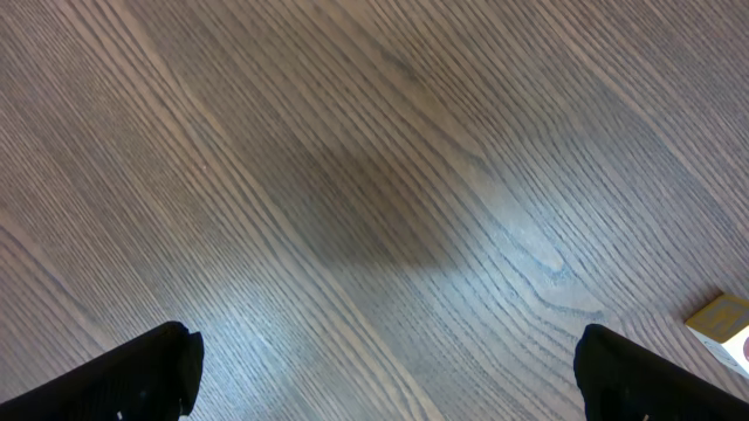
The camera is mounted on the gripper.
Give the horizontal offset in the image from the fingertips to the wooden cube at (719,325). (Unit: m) right by 0.191 m
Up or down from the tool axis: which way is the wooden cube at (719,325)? down
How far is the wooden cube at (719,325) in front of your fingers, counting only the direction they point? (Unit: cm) 9.0 cm
